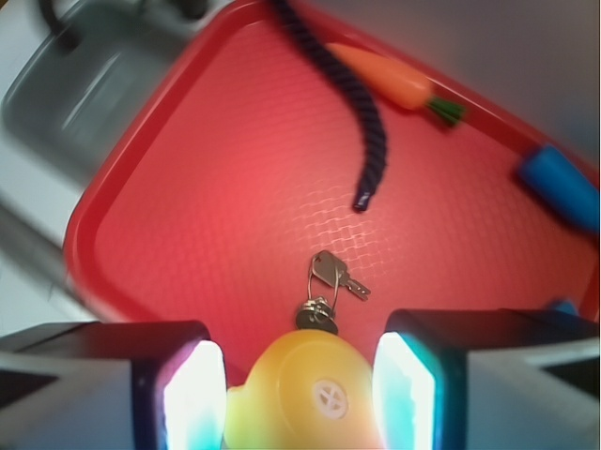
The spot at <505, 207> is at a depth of 25 centimeters.
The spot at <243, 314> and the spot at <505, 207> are 23 centimeters apart.
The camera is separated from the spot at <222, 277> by 24 centimeters.
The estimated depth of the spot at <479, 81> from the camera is 26 centimeters.
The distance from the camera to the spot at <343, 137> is 26 centimeters.
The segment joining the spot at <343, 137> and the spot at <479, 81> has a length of 13 centimeters.
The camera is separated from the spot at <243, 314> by 24 centimeters.
